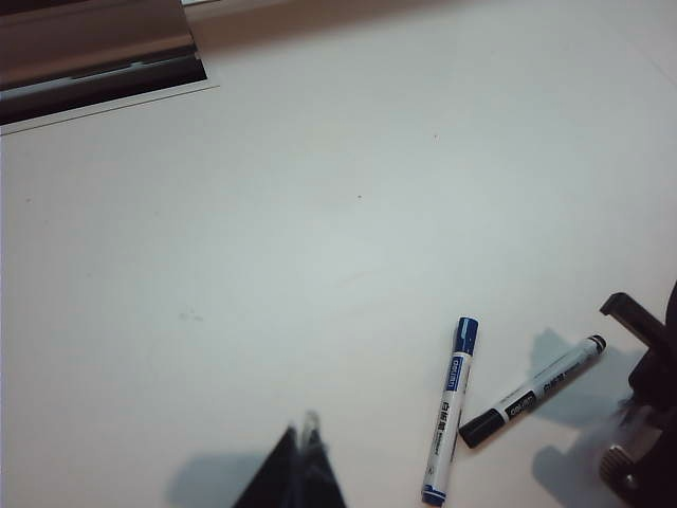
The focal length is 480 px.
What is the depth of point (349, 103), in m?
0.542
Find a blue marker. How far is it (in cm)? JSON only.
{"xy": [436, 481], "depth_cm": 33.8}
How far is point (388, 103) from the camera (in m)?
0.544
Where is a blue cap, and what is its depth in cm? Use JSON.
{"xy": [467, 332], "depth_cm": 39.4}
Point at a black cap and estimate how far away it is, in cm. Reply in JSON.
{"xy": [480, 428], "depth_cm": 35.7}
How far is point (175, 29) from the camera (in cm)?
59.0
